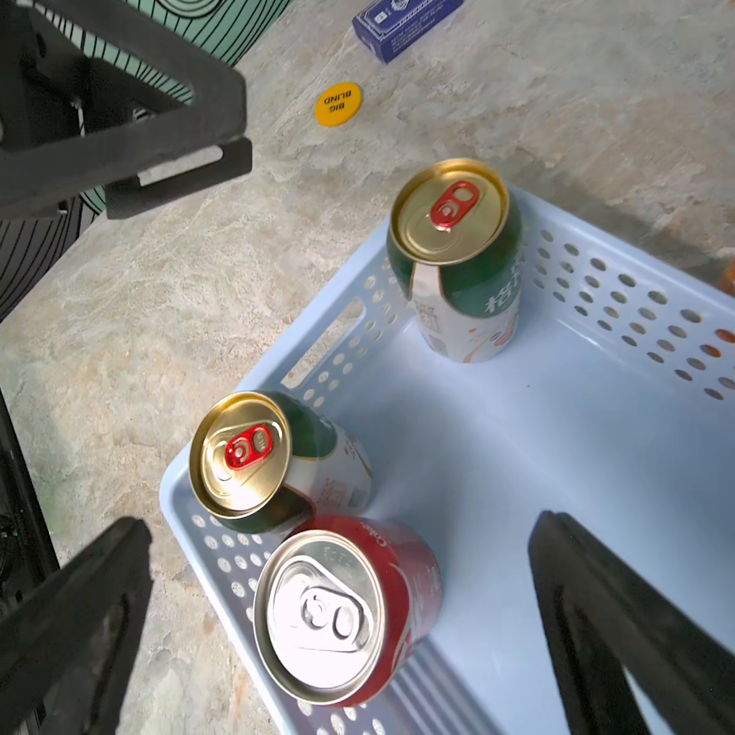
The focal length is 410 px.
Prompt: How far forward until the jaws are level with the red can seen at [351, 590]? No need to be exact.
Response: 4 centimetres

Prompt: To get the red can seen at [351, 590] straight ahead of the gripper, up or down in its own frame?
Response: down

